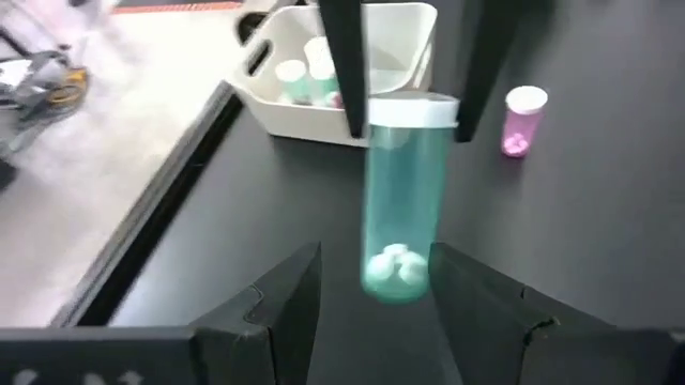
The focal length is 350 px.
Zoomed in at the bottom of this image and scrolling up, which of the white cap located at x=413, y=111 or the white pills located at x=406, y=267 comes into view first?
The white pills.

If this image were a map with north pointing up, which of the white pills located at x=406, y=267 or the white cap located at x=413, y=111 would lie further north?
The white cap.

